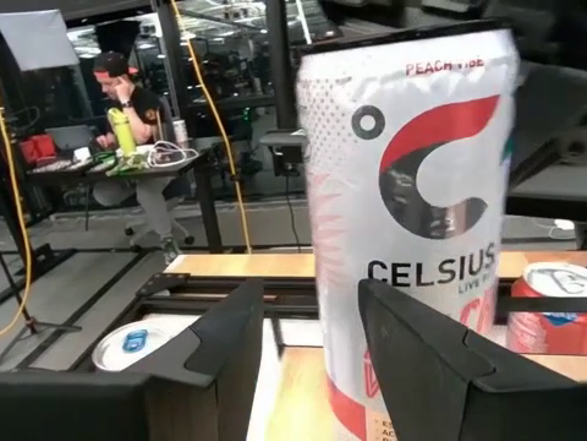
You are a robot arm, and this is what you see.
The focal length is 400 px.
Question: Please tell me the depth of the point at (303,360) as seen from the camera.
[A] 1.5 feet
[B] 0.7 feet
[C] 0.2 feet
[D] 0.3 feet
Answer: [B]

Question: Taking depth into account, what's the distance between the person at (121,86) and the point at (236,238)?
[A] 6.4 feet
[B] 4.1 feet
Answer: [B]

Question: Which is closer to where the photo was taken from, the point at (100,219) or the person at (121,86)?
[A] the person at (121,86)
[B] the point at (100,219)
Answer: [A]

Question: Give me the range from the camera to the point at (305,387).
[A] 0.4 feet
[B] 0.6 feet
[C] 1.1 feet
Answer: [B]

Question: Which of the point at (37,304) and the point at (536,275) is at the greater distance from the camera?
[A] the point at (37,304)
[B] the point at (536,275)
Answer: [A]

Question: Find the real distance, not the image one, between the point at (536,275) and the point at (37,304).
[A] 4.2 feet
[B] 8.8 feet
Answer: [B]

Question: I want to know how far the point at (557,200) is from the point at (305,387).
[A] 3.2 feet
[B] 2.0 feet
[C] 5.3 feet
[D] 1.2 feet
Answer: [B]

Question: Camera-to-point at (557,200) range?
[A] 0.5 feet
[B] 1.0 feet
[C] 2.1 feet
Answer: [C]

